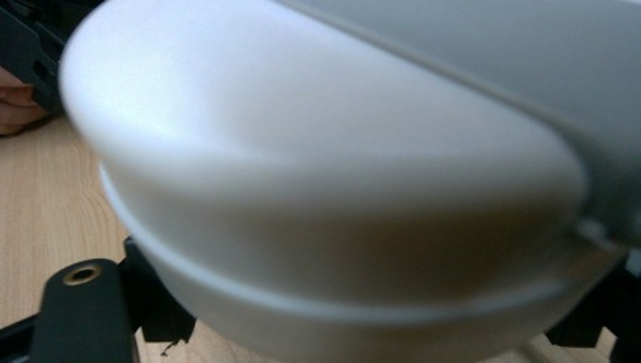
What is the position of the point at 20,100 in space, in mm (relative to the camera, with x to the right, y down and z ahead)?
(-201, -55, 219)

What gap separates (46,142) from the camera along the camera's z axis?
0.228m

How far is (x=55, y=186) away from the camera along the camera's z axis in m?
0.196

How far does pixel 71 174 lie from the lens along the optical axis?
20.2 centimetres

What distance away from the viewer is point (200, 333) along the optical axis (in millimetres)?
112

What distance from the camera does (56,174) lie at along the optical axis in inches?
8.01

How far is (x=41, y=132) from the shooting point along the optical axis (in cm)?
23.8

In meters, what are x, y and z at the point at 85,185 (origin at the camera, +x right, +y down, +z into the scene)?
(-0.140, 0.002, 0.195)

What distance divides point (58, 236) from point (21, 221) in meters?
0.030

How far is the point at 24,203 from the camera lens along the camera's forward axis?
18.8cm

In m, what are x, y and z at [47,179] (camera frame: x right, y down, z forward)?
(-0.168, -0.002, 0.201)

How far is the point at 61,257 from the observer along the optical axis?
0.159m

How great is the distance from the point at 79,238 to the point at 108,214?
0.017 metres

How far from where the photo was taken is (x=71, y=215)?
179 millimetres
